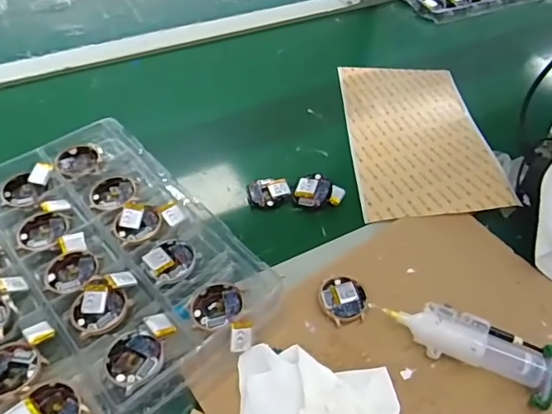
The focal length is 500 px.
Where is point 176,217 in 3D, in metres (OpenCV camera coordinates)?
(-0.094, 0.010, 0.484)

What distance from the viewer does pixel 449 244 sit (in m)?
0.49

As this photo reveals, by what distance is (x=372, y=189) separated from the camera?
548mm

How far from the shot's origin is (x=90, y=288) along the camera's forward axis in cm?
43.3

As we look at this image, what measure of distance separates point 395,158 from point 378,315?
0.23 meters

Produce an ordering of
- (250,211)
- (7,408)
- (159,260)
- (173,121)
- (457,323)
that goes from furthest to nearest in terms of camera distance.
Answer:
(173,121), (250,211), (159,260), (457,323), (7,408)

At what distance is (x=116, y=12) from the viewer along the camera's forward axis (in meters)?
0.78

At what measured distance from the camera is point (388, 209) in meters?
0.52

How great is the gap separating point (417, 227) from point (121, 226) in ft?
0.96

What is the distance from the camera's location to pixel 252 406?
38.6cm

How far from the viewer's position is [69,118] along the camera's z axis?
0.65 m

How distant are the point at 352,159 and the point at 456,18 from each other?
42.8cm

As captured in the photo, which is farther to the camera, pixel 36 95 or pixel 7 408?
pixel 36 95

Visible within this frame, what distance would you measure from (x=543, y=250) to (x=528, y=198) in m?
0.09

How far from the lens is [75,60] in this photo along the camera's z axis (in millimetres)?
689

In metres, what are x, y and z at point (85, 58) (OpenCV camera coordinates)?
(-0.257, -0.203, 0.692)

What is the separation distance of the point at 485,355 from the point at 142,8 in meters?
0.70

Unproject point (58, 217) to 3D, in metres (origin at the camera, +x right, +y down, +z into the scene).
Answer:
(-0.206, 0.010, 0.495)

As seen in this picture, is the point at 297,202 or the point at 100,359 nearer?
the point at 100,359

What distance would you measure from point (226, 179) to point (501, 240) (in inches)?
12.03

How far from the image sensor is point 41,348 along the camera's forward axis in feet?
1.36

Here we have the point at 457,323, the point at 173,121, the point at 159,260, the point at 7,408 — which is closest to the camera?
the point at 7,408

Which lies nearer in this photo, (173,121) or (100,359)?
(100,359)
